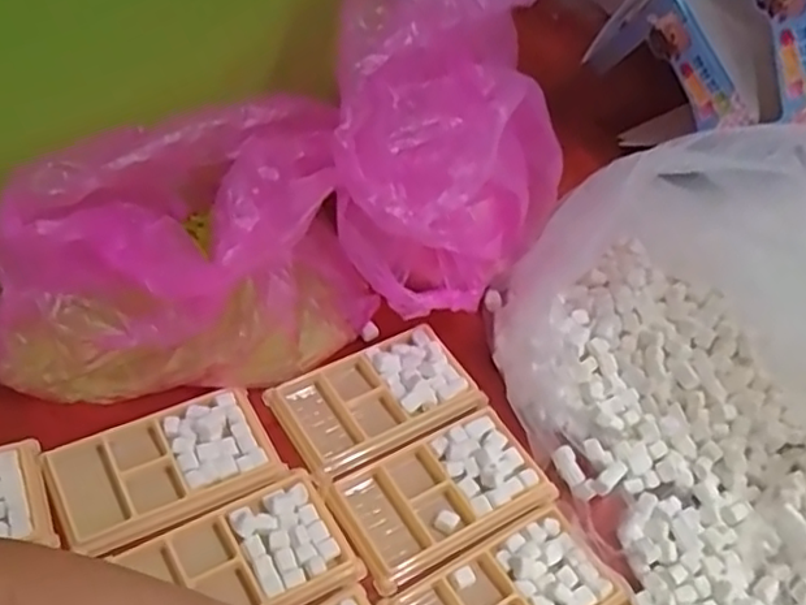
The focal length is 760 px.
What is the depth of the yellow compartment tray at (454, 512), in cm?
49.5
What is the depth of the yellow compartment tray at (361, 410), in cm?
53.5
